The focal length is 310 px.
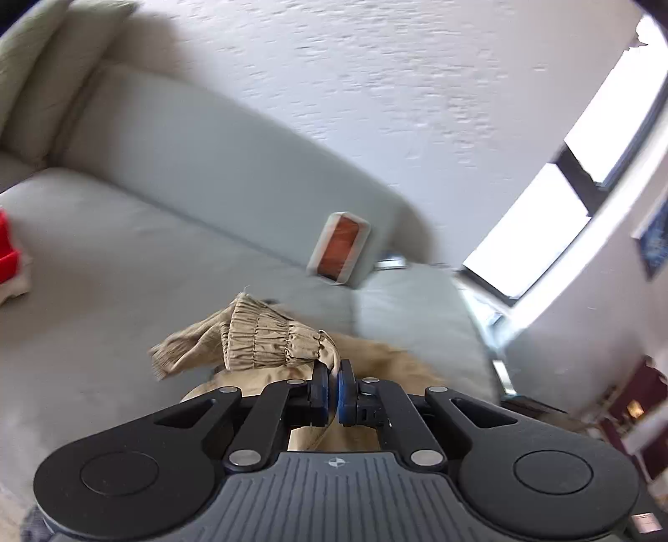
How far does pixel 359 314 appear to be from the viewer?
70.8 centimetres

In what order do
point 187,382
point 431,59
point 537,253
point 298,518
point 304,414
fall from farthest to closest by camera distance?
point 537,253, point 431,59, point 187,382, point 304,414, point 298,518

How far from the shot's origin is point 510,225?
1052 millimetres

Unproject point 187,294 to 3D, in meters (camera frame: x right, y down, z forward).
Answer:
(-0.245, 0.004, 0.464)

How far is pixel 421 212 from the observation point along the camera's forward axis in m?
0.901

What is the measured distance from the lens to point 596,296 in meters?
1.151

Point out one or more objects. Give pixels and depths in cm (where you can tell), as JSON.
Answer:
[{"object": "tan trousers", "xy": [272, 338]}, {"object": "phone", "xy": [340, 247], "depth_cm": 74.6}]

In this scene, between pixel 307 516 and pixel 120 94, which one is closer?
pixel 307 516

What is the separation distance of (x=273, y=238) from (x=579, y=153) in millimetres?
1164

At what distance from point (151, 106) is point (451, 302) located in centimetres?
91.2

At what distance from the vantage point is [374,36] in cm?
57.6

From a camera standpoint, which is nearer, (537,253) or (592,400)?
(537,253)

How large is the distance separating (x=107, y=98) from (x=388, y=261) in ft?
2.907

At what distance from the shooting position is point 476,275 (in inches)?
46.60

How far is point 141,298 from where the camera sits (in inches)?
15.74

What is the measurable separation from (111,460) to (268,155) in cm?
71.4

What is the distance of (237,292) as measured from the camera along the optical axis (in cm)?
53.8

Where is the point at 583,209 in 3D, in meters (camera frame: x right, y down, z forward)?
(1.064, -0.361, 0.994)
